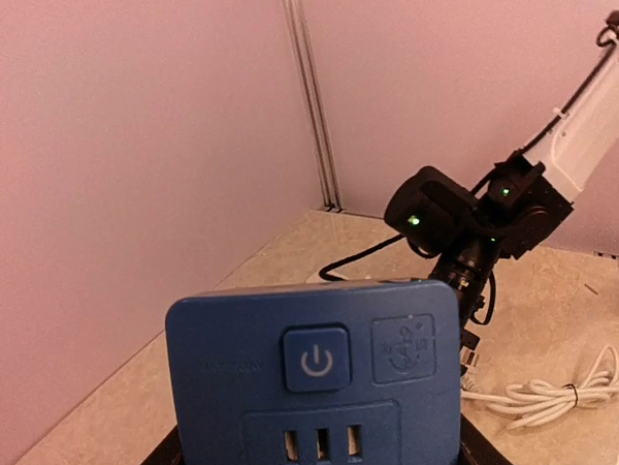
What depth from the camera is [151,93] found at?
1.709 ft

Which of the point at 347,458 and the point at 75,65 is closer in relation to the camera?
the point at 347,458

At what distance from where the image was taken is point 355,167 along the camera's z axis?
2.851 feet

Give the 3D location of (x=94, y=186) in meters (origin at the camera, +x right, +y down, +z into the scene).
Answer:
(-0.319, -0.069, 0.475)

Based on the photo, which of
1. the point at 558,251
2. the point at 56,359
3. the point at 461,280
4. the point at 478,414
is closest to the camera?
the point at 461,280

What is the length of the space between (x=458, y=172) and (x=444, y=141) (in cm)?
7.1

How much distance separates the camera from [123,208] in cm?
51.9

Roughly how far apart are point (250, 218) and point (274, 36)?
39.5 centimetres

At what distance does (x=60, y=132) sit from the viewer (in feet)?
1.37

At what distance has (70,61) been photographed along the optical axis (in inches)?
15.84

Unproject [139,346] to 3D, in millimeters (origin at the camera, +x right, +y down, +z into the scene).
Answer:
(-297, 197, 568)

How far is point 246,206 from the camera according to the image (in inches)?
28.70

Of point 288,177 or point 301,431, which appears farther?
point 288,177

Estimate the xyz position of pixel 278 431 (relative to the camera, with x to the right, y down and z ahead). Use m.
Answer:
(-0.006, 0.038, 0.062)

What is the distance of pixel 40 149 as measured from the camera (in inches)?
15.65

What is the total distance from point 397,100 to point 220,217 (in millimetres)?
430

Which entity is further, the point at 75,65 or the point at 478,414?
the point at 75,65

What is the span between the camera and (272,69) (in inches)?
28.38

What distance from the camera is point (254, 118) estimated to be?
706 mm

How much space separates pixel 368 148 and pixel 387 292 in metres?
0.79

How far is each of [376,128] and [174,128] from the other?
0.43m

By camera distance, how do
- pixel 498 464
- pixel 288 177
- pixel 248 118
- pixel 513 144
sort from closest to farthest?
1. pixel 498 464
2. pixel 513 144
3. pixel 248 118
4. pixel 288 177

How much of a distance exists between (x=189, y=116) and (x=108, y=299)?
333 mm
